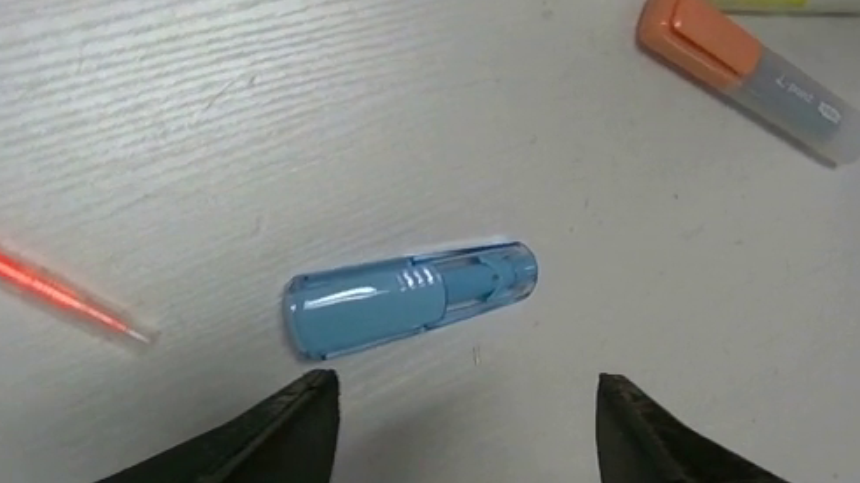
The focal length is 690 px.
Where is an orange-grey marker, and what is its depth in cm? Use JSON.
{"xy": [748, 72], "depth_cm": 25.8}
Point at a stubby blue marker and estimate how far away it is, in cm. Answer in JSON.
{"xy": [407, 300], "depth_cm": 21.7}
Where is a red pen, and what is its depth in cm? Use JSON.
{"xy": [39, 286], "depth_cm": 18.4}
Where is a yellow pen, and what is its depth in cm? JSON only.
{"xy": [817, 0], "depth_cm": 27.9}
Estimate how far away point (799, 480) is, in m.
0.317
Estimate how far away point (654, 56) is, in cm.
25.8
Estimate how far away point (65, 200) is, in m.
0.188
